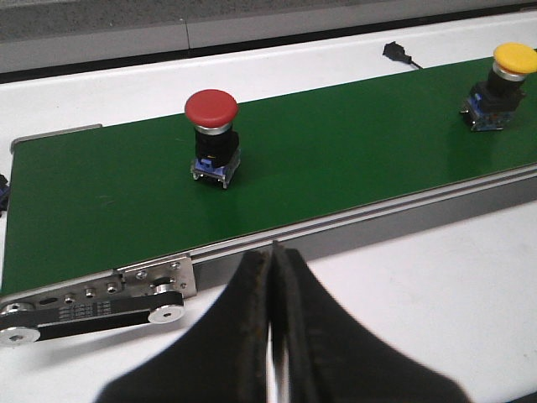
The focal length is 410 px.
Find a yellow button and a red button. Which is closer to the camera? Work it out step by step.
Yellow button: at (517, 58), depth ≈ 32.6 cm
Red button: at (211, 108), depth ≈ 28.1 cm
Depths: 28.1 < 32.6
Closer: red button
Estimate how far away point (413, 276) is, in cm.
37.2
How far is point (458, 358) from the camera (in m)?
0.33
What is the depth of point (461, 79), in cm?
43.7
